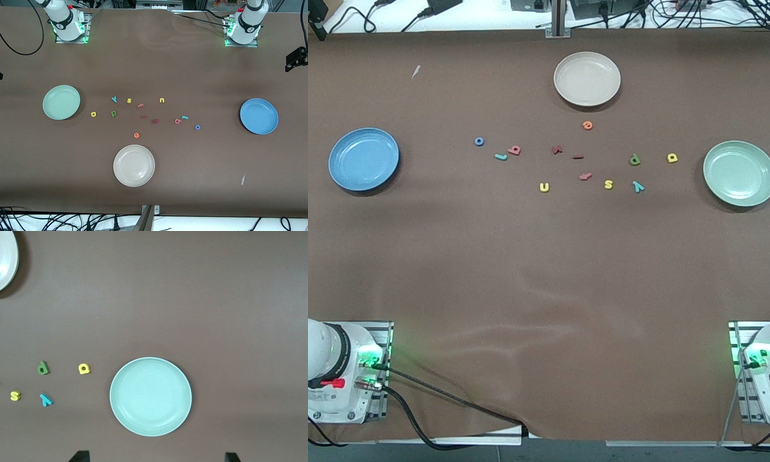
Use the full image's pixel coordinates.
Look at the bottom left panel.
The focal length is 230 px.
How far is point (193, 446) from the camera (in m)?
0.598
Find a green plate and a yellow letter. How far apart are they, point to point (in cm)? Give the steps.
Green plate: pixel (151, 396), depth: about 57.2 cm
Yellow letter: pixel (84, 368), depth: about 57.2 cm
Offset in the image plane: about 18.3 cm
Depth offset = 57.2 - 57.2 = 0.0 cm
Total distance = sqrt(offset in the image plane^2 + depth offset^2) = sqrt(18.3^2 + 0.0^2) = 18.3 cm
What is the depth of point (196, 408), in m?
0.579
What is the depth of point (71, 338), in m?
0.560
